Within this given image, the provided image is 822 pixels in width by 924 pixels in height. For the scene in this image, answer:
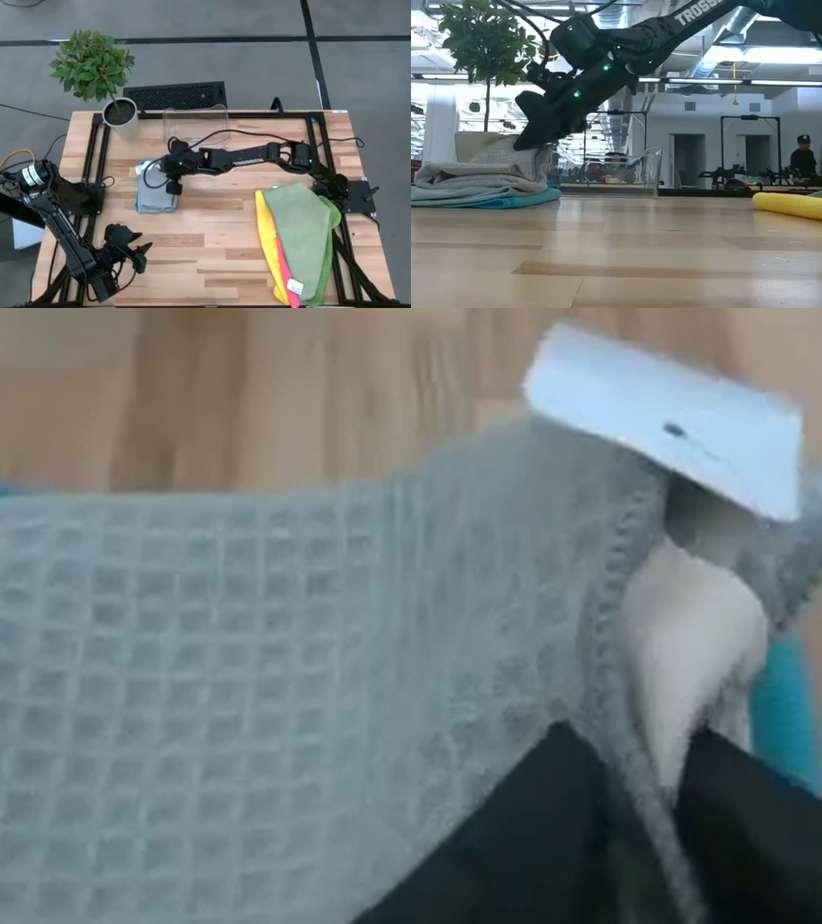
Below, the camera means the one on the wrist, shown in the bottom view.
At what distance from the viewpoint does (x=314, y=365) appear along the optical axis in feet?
0.84

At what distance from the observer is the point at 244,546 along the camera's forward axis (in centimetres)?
19.6

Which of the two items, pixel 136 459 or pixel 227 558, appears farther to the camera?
pixel 136 459

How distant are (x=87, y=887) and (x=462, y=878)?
11.2 centimetres

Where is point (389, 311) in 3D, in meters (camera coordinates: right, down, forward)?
(-0.006, -0.085, 0.268)

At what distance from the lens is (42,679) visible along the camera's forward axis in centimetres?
17.9

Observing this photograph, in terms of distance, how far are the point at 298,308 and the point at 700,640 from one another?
0.20m

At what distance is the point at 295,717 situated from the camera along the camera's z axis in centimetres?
18.0

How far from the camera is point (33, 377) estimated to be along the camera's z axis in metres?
0.25

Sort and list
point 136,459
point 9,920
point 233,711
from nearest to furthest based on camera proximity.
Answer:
point 9,920
point 233,711
point 136,459

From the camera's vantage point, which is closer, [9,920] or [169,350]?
[9,920]

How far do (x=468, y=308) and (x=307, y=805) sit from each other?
6.32 inches

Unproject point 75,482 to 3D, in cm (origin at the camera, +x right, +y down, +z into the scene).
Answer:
(-7.7, -3.1, 23.1)

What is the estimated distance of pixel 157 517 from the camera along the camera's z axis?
197 millimetres

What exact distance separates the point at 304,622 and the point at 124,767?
0.134 ft

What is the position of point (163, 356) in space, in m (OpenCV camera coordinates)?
(-0.063, -0.067, 0.254)

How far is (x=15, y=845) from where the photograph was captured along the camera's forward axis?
6.48 inches

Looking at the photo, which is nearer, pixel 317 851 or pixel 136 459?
pixel 317 851

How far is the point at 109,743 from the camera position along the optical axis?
0.575ft

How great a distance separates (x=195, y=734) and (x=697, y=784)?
0.371 ft

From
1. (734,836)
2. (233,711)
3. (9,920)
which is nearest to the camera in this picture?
(734,836)

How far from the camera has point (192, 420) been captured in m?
0.24

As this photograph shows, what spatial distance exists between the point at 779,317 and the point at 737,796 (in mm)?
240
